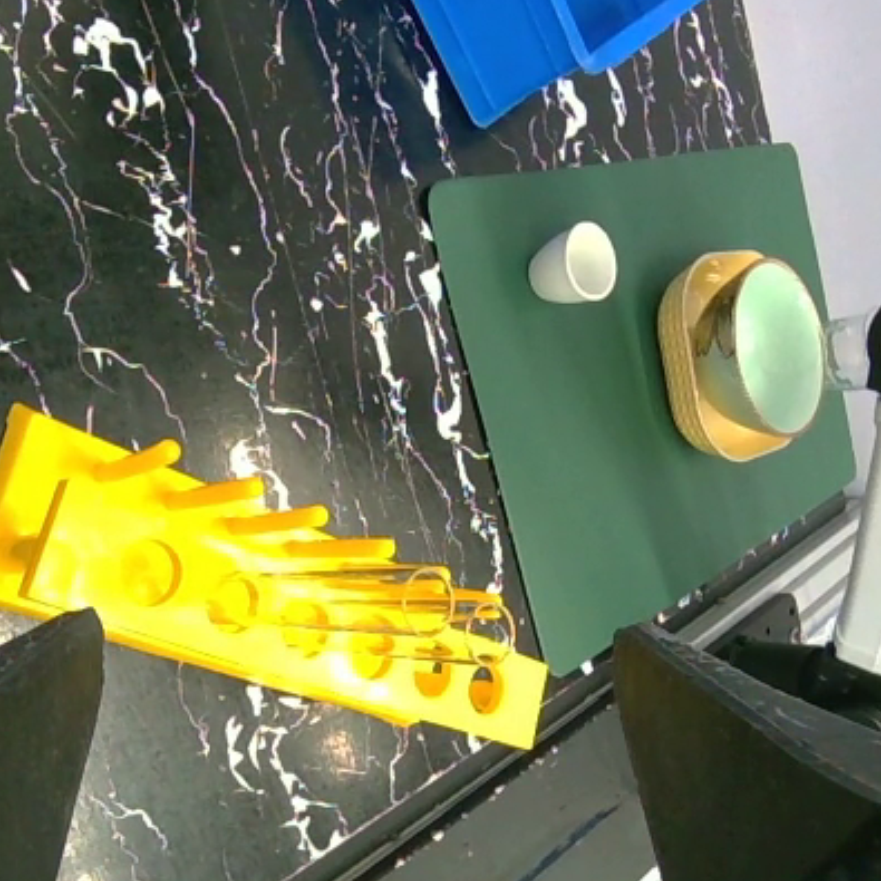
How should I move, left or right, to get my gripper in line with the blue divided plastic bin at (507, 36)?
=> right
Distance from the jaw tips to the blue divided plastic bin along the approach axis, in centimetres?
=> 40.5
